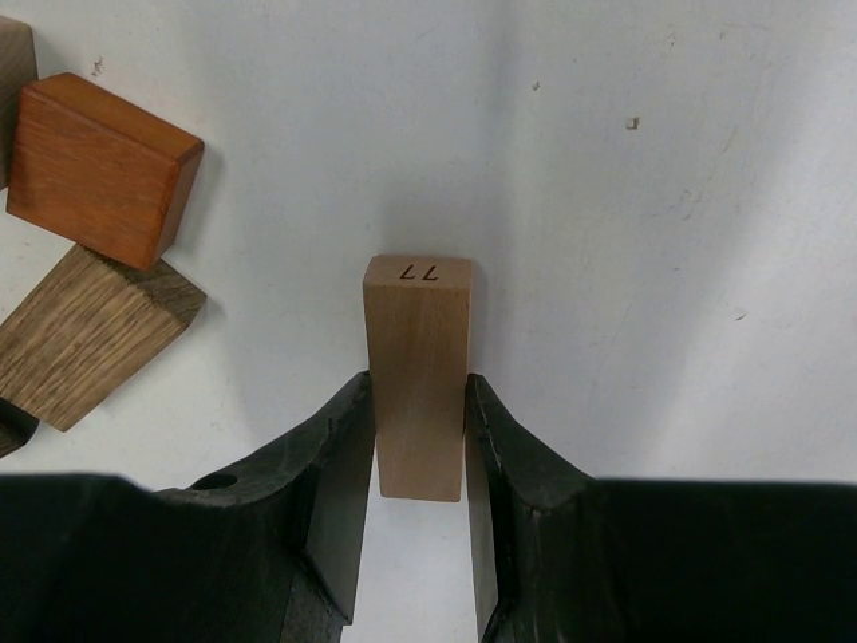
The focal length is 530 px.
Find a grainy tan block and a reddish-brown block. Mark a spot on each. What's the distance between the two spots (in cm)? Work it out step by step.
Grainy tan block: pixel (415, 295), depth ≈ 12.1 cm
Reddish-brown block: pixel (102, 170), depth ≈ 10.4 cm
Gap across the image ≈ 6.7 cm
Depth gap = 12.1 - 10.4 = 1.7 cm
Total distance = √(gap across the image² + depth gap²) = √(6.7² + 1.7²) = 6.9 cm
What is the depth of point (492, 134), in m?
0.114
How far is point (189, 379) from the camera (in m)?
0.155
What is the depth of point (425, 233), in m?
0.127
